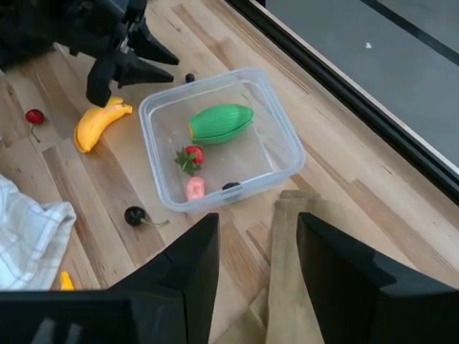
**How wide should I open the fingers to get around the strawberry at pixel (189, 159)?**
3.5cm

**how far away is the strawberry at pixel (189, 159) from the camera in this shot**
39.7cm

